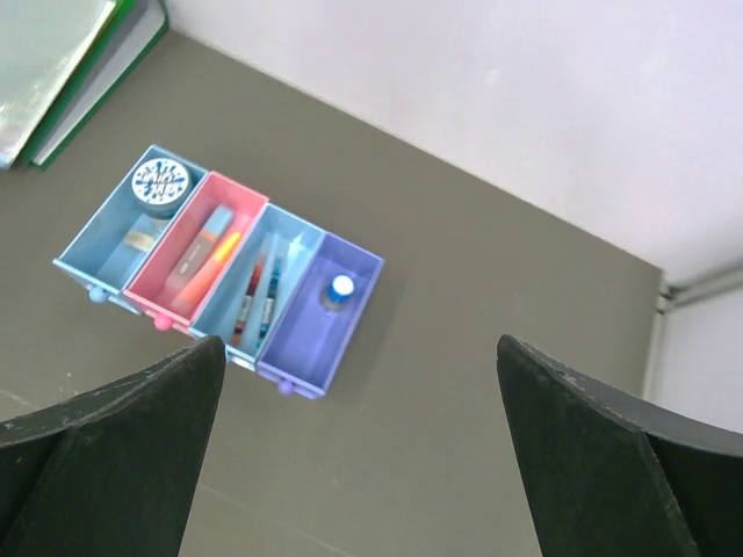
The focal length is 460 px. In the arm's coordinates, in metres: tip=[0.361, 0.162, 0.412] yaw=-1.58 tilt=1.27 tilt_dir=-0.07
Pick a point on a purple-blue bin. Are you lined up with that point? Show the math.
Purple-blue bin: pixel (305, 342)
Going straight down, the gripper lands at: (291, 430)
Offset right in the picture ~ 0.010 m
Offset up in the picture ~ 0.100 m
Picture right, in the arm's axes = (cos(yaw), sin(yaw)) = (cos(-1.58), sin(-1.58)) = (-0.009, -1.000)
Picture up, in the arm's axes = (-sin(yaw), cos(yaw)) = (1.000, -0.009)
Move = offset right * picture right + offset up * picture up = 0.010 * (-0.009, -1.000) + 0.100 * (1.000, -0.009) = (0.100, -0.011) m
Target = tip + move = (0.361, 0.162) + (0.100, -0.011) = (0.461, 0.151) m
Distance to move = sqrt(0.100**2 + (-0.011)**2) = 0.101 m
Lined up (within 0.02 m)? 0.101 >= 0.02, so no
